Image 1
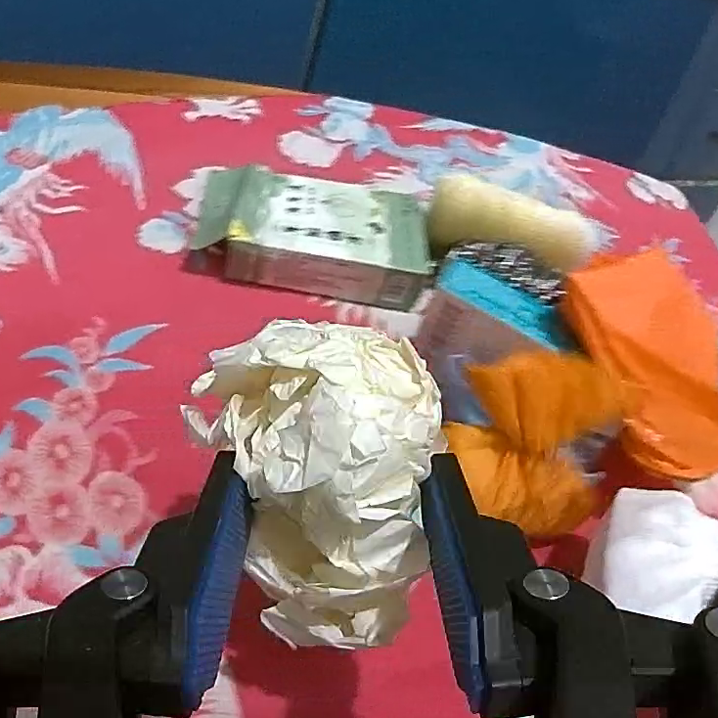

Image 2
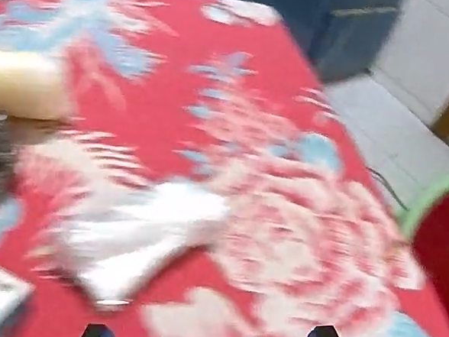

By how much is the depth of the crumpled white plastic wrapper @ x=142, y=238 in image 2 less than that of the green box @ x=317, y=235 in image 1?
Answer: 7.6 centimetres
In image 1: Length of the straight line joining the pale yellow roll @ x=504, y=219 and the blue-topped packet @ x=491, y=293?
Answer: 6.6 centimetres
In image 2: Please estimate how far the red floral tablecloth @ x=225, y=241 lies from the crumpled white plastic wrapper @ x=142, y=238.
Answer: 5.1 centimetres
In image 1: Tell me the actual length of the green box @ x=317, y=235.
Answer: 10.3 centimetres
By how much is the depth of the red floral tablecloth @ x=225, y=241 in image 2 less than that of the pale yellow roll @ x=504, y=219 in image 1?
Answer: 4.7 centimetres
